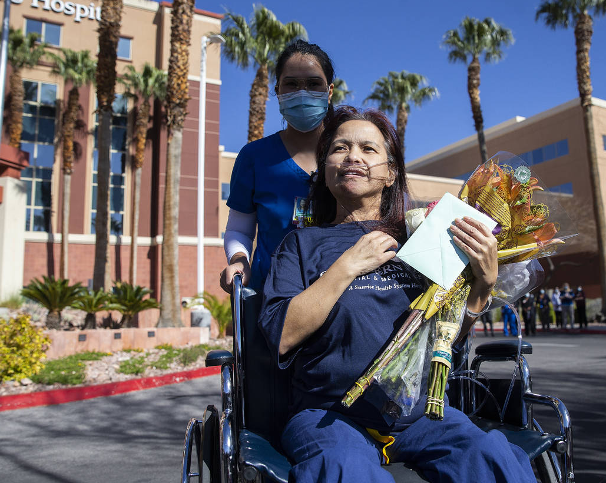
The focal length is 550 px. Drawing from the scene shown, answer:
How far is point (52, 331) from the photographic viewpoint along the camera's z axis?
33.8 ft

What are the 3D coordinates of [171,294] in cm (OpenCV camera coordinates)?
(-323, 131, 1350)

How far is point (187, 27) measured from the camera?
1475cm

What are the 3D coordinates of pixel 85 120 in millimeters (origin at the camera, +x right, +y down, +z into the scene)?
(-11551, -6432, 28985)

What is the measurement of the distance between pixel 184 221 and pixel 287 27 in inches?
510

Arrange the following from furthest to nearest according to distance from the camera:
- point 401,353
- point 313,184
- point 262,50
1. point 262,50
2. point 313,184
3. point 401,353

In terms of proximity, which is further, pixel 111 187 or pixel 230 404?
pixel 111 187

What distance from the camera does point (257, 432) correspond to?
6.79 feet

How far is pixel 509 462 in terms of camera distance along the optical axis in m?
1.54

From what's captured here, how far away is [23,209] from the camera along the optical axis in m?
20.8

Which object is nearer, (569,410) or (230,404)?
(230,404)

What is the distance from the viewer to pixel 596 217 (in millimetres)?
22802

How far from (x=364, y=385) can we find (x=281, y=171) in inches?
51.1

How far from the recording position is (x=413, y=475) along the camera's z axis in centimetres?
162

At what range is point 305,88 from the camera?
8.98 ft

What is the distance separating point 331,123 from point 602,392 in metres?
5.65

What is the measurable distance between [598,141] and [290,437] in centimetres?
4015

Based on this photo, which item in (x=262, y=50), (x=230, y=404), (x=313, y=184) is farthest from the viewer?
(x=262, y=50)

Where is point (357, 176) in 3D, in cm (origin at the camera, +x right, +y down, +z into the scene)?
(20, -25, 208)

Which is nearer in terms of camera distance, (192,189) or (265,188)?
(265,188)

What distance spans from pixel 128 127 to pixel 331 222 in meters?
29.4

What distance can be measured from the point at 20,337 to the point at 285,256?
280 inches

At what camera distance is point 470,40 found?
26047 mm
